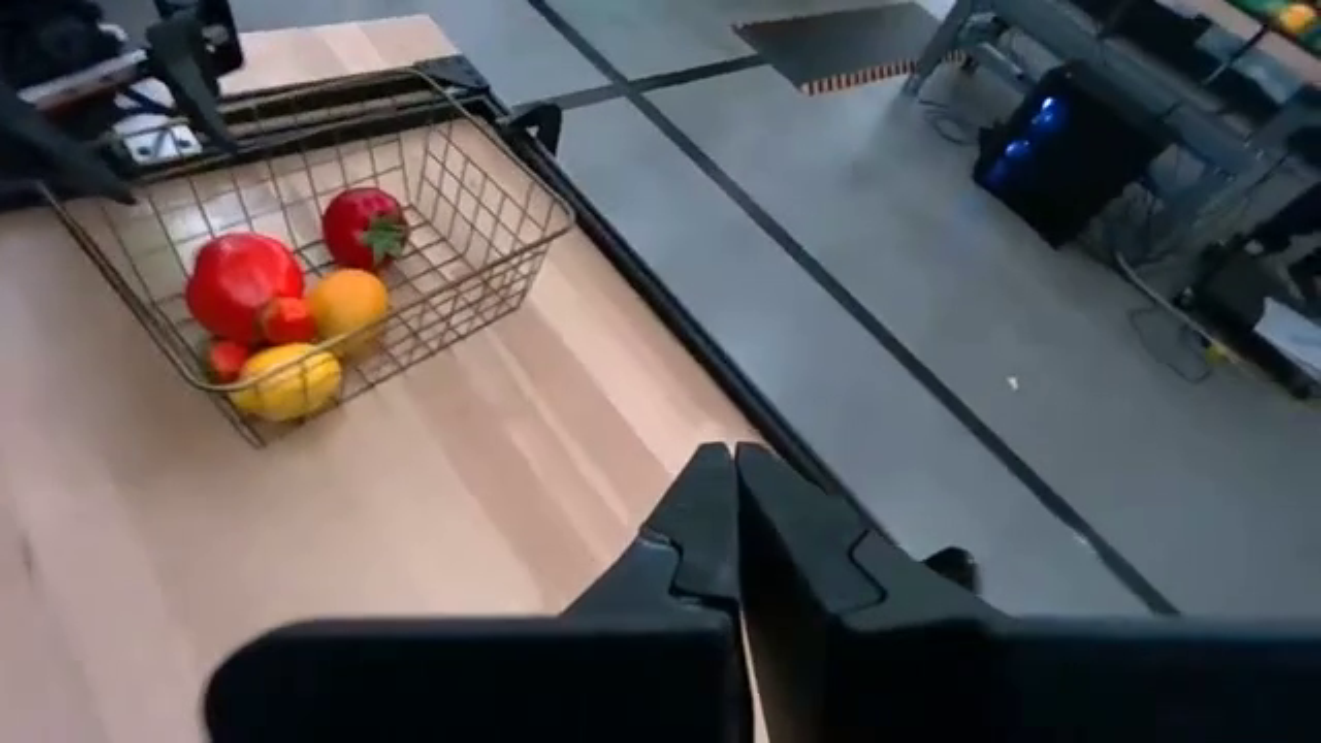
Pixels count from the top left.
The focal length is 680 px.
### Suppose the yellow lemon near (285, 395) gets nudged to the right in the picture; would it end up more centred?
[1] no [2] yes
2

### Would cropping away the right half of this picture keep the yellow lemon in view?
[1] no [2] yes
2

